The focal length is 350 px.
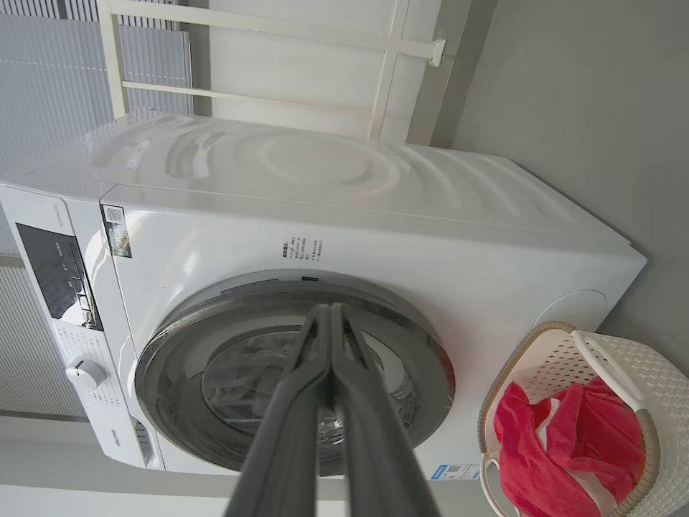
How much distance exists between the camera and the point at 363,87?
133.5cm

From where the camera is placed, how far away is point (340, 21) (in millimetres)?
1232

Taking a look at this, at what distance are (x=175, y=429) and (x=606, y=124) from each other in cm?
88.2

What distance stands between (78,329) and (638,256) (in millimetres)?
791

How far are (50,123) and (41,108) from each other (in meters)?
0.048

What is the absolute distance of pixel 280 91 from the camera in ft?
4.339

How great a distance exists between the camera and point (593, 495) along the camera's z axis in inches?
16.26

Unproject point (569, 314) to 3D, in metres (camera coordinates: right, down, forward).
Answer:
(0.329, 0.083, 0.532)

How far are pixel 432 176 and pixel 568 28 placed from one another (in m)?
0.433

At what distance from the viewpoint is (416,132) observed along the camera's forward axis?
1343 mm

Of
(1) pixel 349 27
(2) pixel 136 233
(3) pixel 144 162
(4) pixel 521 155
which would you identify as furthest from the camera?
(1) pixel 349 27

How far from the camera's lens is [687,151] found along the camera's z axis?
19.23 inches

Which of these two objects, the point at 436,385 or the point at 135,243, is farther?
the point at 436,385

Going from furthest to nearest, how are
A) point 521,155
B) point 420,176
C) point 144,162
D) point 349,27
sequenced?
point 349,27 → point 521,155 → point 420,176 → point 144,162

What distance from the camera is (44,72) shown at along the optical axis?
1038 millimetres

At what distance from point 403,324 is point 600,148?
48.6 centimetres

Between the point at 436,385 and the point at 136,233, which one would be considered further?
the point at 436,385

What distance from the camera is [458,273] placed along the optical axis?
1.564ft

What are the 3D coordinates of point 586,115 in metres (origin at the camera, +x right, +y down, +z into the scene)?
(0.436, -0.257, 0.676)

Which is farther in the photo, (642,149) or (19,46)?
(19,46)

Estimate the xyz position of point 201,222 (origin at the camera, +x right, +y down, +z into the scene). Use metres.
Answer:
(-0.171, -0.043, 0.410)

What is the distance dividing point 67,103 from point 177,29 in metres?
0.429

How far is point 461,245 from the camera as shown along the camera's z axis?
45.4 cm
